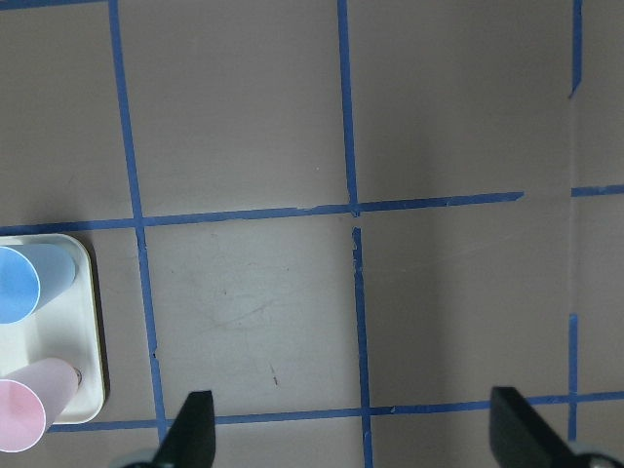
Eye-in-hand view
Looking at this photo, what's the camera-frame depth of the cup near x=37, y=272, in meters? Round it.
0.43 m

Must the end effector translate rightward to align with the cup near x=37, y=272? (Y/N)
N

